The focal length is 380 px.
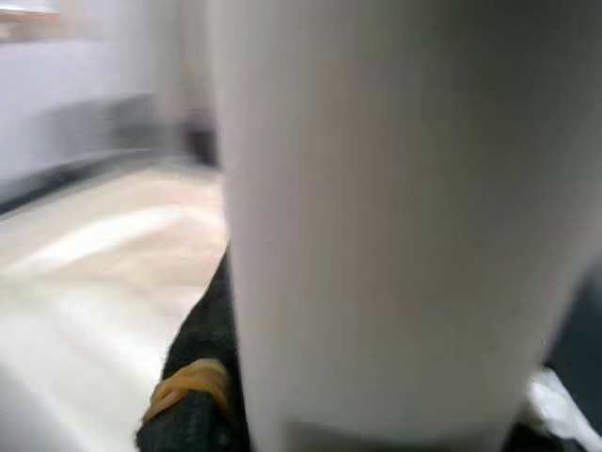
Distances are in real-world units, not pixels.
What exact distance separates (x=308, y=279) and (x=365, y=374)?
0.020 metres

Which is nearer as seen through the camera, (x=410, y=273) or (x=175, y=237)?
(x=410, y=273)

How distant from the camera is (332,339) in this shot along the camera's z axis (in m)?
0.062

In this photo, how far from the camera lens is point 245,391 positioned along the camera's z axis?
67mm

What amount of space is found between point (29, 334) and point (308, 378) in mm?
352

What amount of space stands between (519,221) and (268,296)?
3.9 centimetres

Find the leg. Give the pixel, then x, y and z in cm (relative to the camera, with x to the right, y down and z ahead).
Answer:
(394, 207), at (1.3, -0.2, 5.3)

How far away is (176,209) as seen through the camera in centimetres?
52.8

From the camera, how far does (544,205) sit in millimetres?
53

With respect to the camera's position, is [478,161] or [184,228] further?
[184,228]

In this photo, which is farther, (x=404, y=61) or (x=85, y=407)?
(x=85, y=407)

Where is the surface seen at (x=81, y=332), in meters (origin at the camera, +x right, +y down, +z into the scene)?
(-0.189, 0.094, 0.325)

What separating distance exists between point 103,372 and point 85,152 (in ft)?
2.085

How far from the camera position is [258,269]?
0.063 meters

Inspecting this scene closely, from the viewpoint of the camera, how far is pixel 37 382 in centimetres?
28.4

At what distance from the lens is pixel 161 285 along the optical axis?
37.9 centimetres

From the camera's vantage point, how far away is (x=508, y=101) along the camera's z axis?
0.160ft

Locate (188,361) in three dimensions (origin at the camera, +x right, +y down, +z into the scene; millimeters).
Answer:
(-20, 24, 66)
